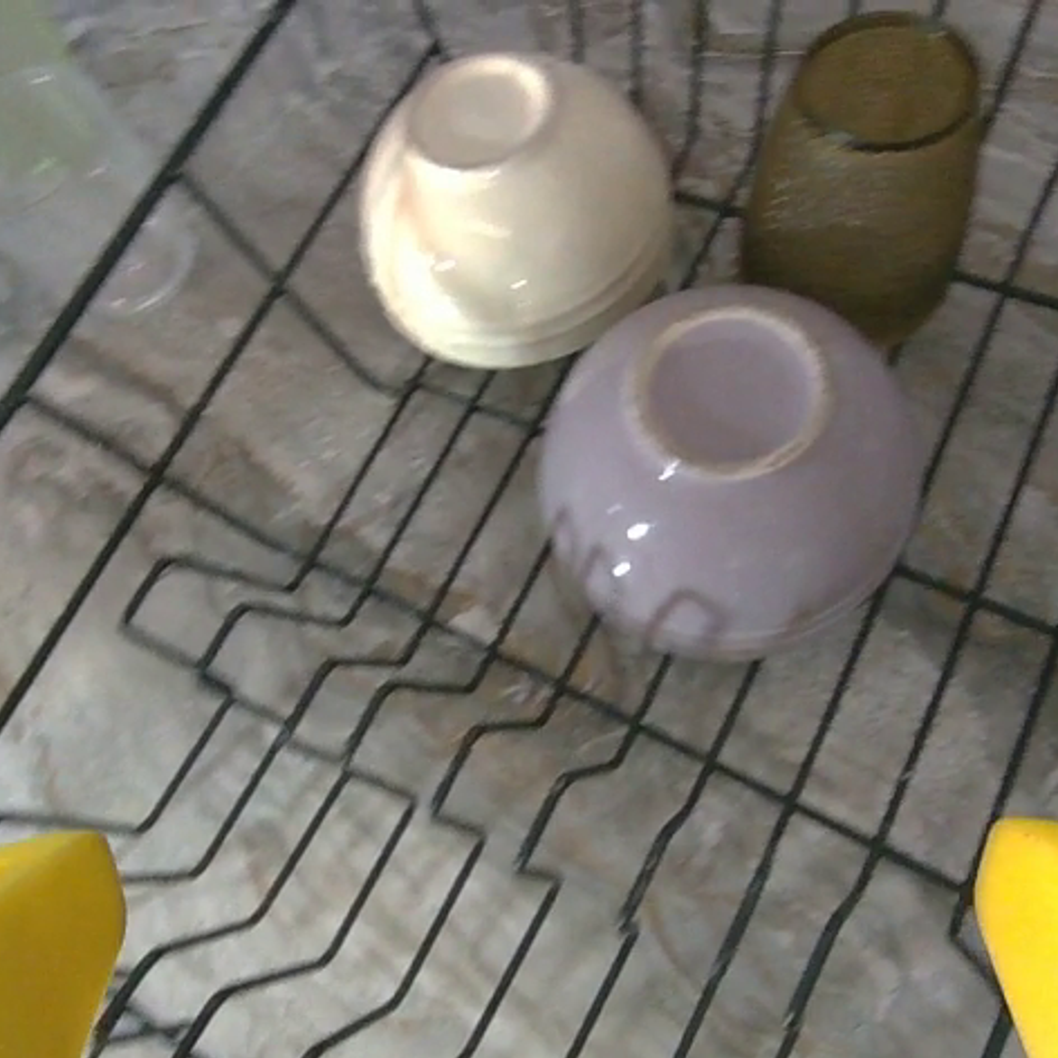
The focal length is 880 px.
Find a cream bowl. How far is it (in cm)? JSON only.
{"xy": [518, 202], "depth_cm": 26.9}
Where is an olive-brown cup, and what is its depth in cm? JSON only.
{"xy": [864, 158], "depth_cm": 22.9}
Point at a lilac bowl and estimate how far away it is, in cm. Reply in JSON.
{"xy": [729, 471], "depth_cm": 21.6}
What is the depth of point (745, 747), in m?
0.283
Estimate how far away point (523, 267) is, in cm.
27.8
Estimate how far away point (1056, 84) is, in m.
0.344
